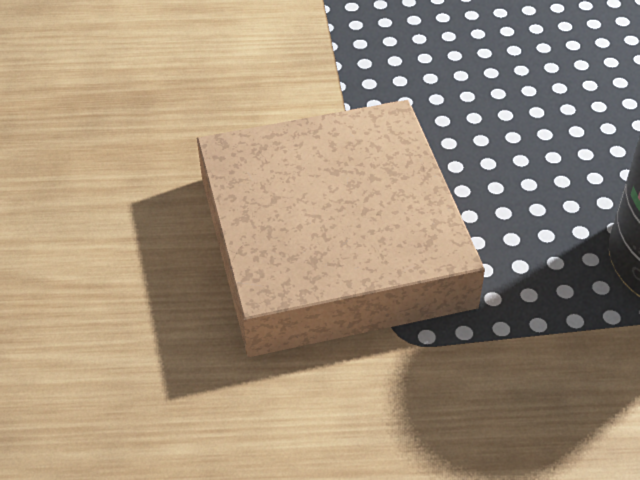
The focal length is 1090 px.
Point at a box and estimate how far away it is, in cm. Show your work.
Pixel: (336, 227)
Edge pixels: (220, 248), (452, 198)
Size in the image = √((452 − 220)² + (248 − 198)²) = 237 px
Physical size ≈ 11.2 cm
Distance from the camera = focal length × physical size ÷ size in the image = 1090 × 11.2 ÷ 237 = 51.5 cm
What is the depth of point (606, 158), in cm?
57.5
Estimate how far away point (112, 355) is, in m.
0.497
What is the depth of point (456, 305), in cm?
50.5
